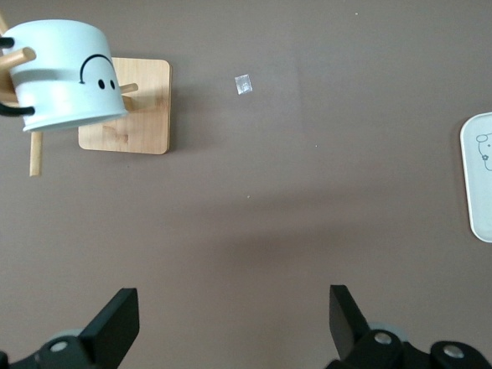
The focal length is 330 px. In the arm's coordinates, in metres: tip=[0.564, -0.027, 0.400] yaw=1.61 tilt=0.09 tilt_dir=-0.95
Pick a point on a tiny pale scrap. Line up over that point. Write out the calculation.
Tiny pale scrap: pixel (244, 84)
Where the gripper would land: (268, 175)
Offset right in the picture ≈ -0.038 m
Offset up in the picture ≈ 0.156 m
Picture right, in the arm's axes = (cos(yaw), sin(yaw)) = (cos(1.61), sin(1.61)) = (-0.039, 0.999)
Picture up, in the arm's axes = (-sin(yaw), cos(yaw)) = (-0.999, -0.039)
Move = offset right × picture right + offset up × picture up = -0.038 × (-0.039, 0.999) + 0.156 × (-0.999, -0.039) = (-0.154, -0.044) m
New position = tip + move = (0.564, -0.027) + (-0.154, -0.044) = (0.410, -0.071) m
Length of the move = √((-0.154)² + (-0.044)²) = 0.160 m
Lined up before the move (within 0.02 m)? 0.160 ≥ 0.02, so no
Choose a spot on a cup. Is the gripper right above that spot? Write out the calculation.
Cup: pixel (65, 76)
Where the gripper would land: (268, 175)
Offset right in the picture ≈ -0.165 m
Offset up in the picture ≈ 0.131 m
Picture right, in the arm's axes = (cos(yaw), sin(yaw)) = (cos(1.61), sin(1.61)) = (-0.039, 0.999)
Picture up, in the arm's axes = (-sin(yaw), cos(yaw)) = (-0.999, -0.039)
Move = offset right × picture right + offset up × picture up = -0.165 × (-0.039, 0.999) + 0.131 × (-0.999, -0.039) = (-0.124, -0.170) m
New position = tip + move = (0.564, -0.027) + (-0.124, -0.170) = (0.440, -0.197) m
Length of the move = √((-0.124)² + (-0.170)²) = 0.210 m
Lined up (within 0.02 m)? 0.210 ≥ 0.02, so no
